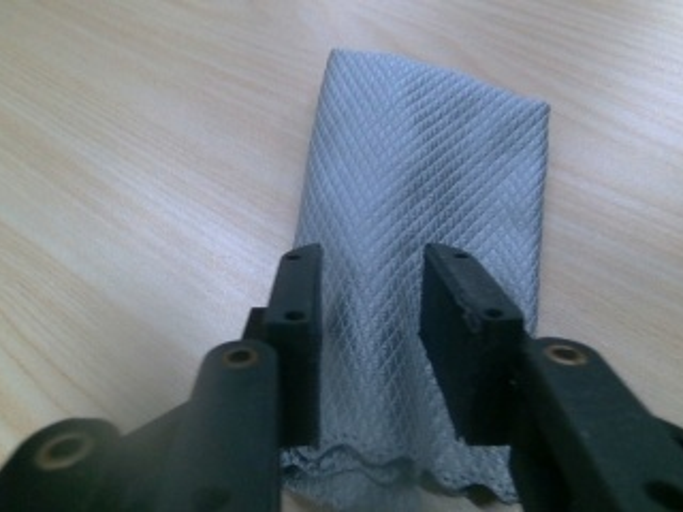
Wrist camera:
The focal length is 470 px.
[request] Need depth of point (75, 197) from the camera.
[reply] 14.9 centimetres.
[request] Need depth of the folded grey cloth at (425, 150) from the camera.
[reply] 14.0 centimetres.
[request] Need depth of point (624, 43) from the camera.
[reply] 19.5 centimetres.
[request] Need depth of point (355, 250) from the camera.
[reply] 10.1 centimetres.
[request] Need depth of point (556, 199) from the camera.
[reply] 15.4 centimetres.
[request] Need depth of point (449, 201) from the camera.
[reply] 13.6 centimetres.
